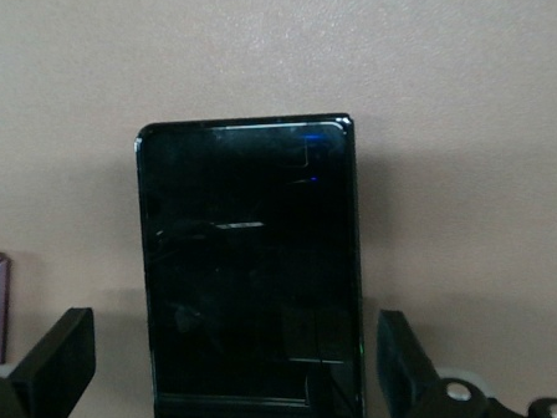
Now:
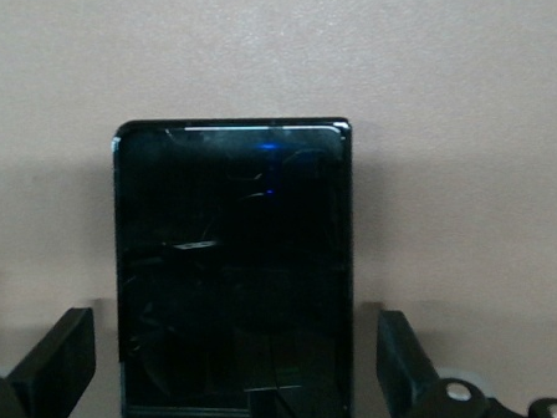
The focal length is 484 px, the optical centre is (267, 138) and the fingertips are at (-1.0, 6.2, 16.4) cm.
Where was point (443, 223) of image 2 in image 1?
[448, 210]
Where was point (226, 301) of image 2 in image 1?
[242, 288]
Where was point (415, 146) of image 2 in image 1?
[419, 137]
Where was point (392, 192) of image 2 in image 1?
[397, 182]
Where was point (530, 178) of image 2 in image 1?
[533, 165]
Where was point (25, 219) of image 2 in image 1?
[64, 215]
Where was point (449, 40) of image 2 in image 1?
[448, 34]
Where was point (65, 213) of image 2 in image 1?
[98, 209]
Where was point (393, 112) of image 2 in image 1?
[395, 106]
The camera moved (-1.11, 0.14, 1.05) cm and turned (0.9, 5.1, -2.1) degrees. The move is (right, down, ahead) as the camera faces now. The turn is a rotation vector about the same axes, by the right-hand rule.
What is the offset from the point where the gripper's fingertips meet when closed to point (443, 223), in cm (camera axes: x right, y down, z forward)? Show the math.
Same point in image 1: (448, 210)
Lens distortion: small
Corrected for the turn = (448, 210) rotated by (-0.9, -5.1, 2.1) degrees = (398, 221)
Shift in x = 398 - 443 = -45 px
Pixels from centre = 398 - 267 = 131 px
Depth = (focal length × move right - pixels from centre × move ahead) / shift = (484 × (-1.11) - 131 × 1.05) / (-45) = (-537.24 - 137.55) / (-45) = -674.79 / (-45) = 15.0 cm
Right of the camera = (x - centre x) × depth / focal length = (443 - 267) × 15.0 / 484 = 5.5 cm
Down from the camera = (y - centre y) × depth / focal length = (223 - 138) × 15.0 / 484 = 2.6 cm
Offset = (right, down, depth) - fingertips = (5.5, 2.6, 15.0) - (-1.0, 6.2, 16.4) = (6.5, -3.6, -1.4) cm
Between the fingers? no
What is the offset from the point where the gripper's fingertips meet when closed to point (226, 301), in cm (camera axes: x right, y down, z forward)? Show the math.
Same point in image 1: (242, 288)
Lens distortion: small
Corrected for the turn = (242, 288) rotated by (-0.9, -5.1, 2.1) degrees = (193, 296)
Shift in x = 193 - 226 = -33 px
Pixels from centre = 193 - 267 = -74 px
Depth = (focal length × move right - pixels from centre × move ahead) / shift = (484 × (-1.11) - (-74) × 1.05) / (-33) = (-537.24 - (-77.7)) / (-33) = -459.54 / (-33) = 13.9 cm
Right of the camera = (x - centre x) × depth / focal length = (226 - 267) × 13.9 / 484 = -1.2 cm
Down from the camera = (y - centre y) × depth / focal length = (301 - 138) × 13.9 / 484 = 4.7 cm
Offset = (right, down, depth) - fingertips = (-1.2, 4.7, 13.9) - (-1.0, 6.2, 16.4) = (-0.2, -1.5, -2.5) cm
Between the fingers? maybe
